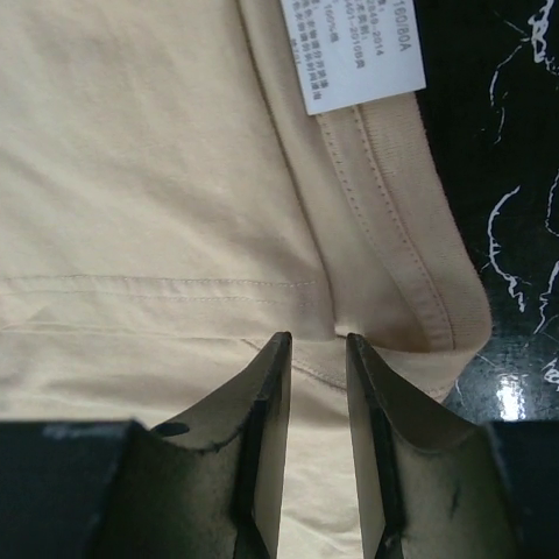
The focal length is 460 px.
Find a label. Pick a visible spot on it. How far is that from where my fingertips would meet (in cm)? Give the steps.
Where the fingertips would meet: pixel (317, 344), depth ~ 14.9 cm
Label: pixel (355, 47), depth ~ 10.3 cm
Ahead = object depth - fingertip depth = 10.3 - 14.9 = -4.6 cm
Right of the fingertips ~ 0.9 cm
Down from the fingertips ~ -7.4 cm
Straight-line distance = sqrt(ahead**2 + right**2 + down**2) = sqrt((-4.6)**2 + 0.9**2 + (-7.4)**2) = 8.8 cm
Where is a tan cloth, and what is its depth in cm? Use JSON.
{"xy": [153, 212], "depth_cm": 14.9}
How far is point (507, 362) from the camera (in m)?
0.15
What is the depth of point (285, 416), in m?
0.14
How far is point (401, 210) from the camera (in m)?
0.13
